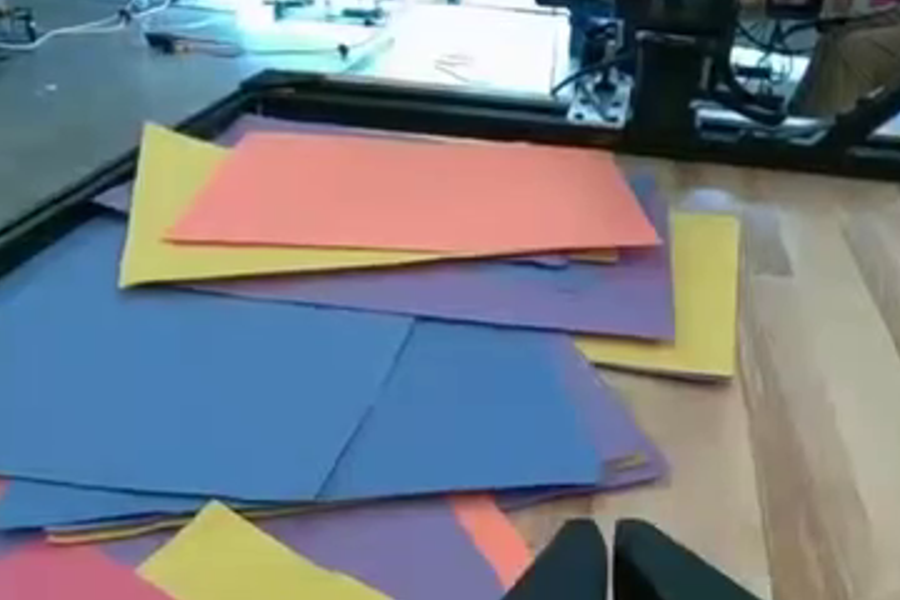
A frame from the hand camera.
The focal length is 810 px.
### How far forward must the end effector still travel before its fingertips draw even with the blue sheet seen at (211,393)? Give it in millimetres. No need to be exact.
239 mm

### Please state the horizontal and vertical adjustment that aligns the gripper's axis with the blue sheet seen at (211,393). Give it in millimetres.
155 mm left, then 53 mm down

